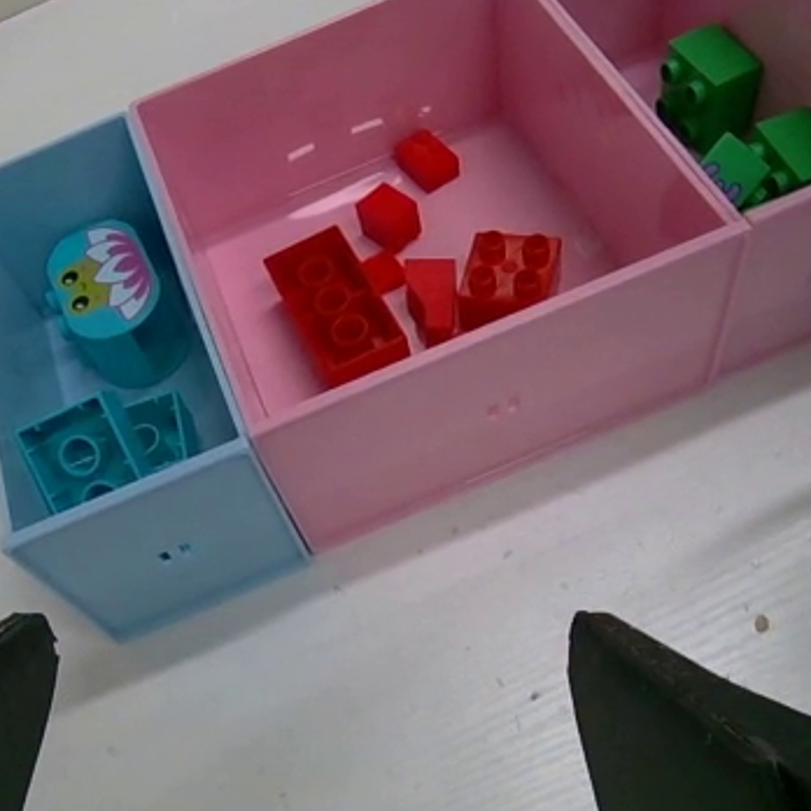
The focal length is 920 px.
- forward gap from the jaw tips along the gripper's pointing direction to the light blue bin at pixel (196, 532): 91 millimeters.
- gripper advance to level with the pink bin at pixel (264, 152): 266 millimeters.
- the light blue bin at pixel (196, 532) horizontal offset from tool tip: Left: 37 millimeters.
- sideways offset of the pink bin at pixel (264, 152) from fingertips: Left: 24 millimeters.
